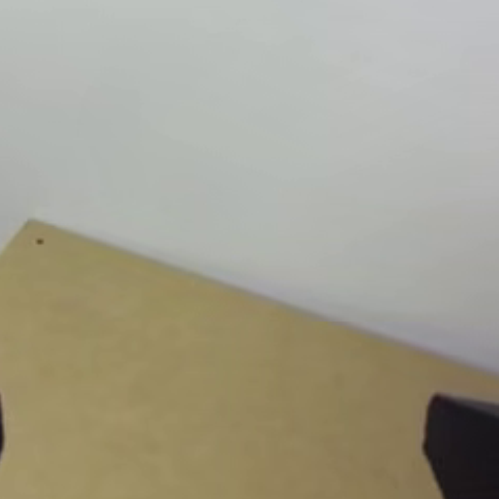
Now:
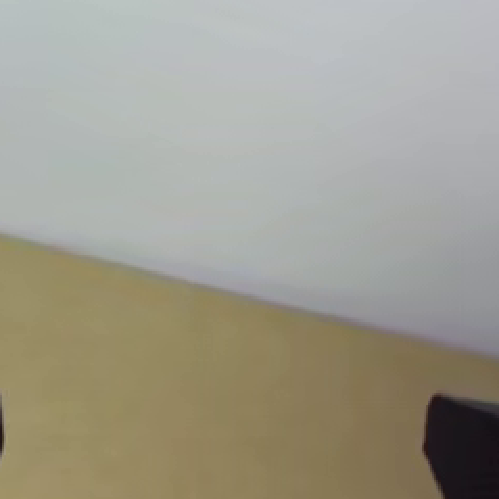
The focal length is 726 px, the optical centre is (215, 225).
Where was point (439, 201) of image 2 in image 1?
out of view
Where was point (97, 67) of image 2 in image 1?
[207, 89]
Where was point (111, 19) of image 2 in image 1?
[224, 45]
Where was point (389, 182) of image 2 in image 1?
[476, 217]
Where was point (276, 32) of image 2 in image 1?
[380, 67]
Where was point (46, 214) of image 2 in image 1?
[146, 226]
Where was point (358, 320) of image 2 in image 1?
[436, 349]
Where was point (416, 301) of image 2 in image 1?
[493, 334]
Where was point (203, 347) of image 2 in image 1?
[289, 364]
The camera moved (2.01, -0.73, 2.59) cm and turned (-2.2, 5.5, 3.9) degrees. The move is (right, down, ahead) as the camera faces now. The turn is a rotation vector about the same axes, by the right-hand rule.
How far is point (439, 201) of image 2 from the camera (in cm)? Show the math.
Same point in image 1: out of view, so can't triangulate
Depth ≈ 56.6 cm
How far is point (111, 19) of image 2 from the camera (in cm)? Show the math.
Same point in image 1: (224, 45)
Lens distortion: too large to triangulate
Depth ≈ 50.0 cm
